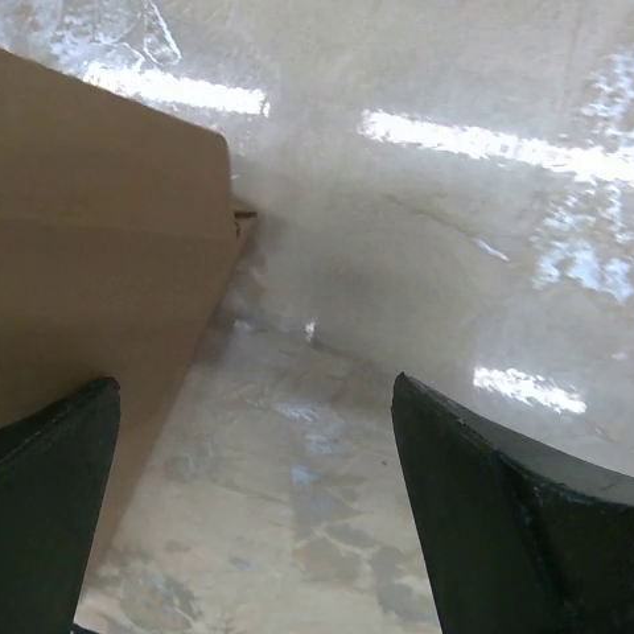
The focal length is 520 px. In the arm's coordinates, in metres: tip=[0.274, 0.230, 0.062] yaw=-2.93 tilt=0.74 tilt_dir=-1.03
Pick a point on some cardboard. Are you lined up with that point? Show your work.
Cardboard: pixel (33, 234)
Spot straight below the gripper: (292, 347)
Gap right in the picture ~ -0.034 m
Gap up in the picture ~ 0.044 m
Picture right, in the arm's axes = (cos(yaw), sin(yaw)) = (cos(-2.93), sin(-2.93)) = (-0.978, -0.210)
Picture up, in the arm's axes = (-sin(yaw), cos(yaw)) = (0.210, -0.978)
Move = gap right * picture right + gap up * picture up = -0.034 * (-0.978, -0.210) + 0.044 * (0.210, -0.978) = (0.042, -0.036) m
Goal = tip + move = (0.274, 0.230) + (0.042, -0.036) = (0.316, 0.194) m
Distance to move = sqrt(0.042**2 + (-0.036)**2) = 0.055 m
Lined up (within 0.02 m)? 0.055 >= 0.02, so no
